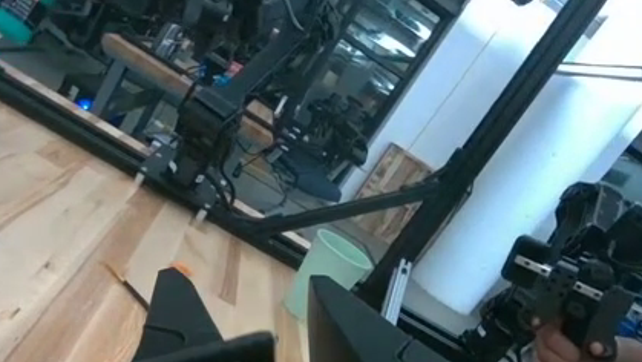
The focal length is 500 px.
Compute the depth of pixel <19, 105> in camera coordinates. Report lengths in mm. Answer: Approximately 683mm.
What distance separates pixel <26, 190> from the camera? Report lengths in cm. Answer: Approximately 50.7cm.
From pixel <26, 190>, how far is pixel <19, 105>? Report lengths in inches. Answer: Approximately 9.6in.
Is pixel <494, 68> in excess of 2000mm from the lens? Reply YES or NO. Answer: YES.
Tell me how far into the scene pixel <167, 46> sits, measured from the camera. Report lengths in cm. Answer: Approximately 203.9cm.
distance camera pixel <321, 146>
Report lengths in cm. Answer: Approximately 230.6cm.
